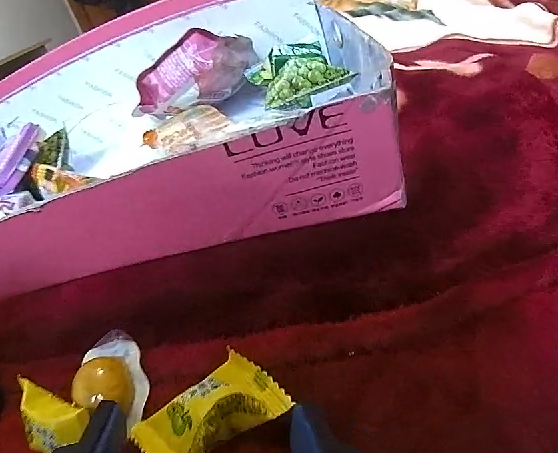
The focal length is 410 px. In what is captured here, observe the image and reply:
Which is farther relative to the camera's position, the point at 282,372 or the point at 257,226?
the point at 257,226

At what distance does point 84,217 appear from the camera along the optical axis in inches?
6.02

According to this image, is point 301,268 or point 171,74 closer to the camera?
point 301,268

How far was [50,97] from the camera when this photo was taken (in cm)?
27.5

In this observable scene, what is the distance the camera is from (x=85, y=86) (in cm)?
27.5

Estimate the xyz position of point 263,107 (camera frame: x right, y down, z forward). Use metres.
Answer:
(-0.008, -0.075, 0.250)

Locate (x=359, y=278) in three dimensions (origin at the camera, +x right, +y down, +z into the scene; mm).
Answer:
(30, 19, 150)

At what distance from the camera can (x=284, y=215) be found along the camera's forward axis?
16.2 cm

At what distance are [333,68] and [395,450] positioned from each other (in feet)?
0.64

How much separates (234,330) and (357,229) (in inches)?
2.46

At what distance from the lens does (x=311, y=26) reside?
26.0 centimetres

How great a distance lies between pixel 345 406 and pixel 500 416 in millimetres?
46

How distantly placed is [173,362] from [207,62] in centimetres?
15.9

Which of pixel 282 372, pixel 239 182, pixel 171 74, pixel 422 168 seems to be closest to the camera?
pixel 282 372

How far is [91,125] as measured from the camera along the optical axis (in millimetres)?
298

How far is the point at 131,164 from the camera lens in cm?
25.3

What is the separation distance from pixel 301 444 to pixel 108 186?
0.368 ft

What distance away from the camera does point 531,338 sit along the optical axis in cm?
9.9

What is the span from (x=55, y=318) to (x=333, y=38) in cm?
23.3

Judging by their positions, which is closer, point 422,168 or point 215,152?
point 215,152

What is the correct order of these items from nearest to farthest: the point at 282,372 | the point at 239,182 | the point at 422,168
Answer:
1. the point at 282,372
2. the point at 239,182
3. the point at 422,168

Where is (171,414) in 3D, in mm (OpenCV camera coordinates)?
(-32, 57, 112)

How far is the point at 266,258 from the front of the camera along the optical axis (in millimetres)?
163
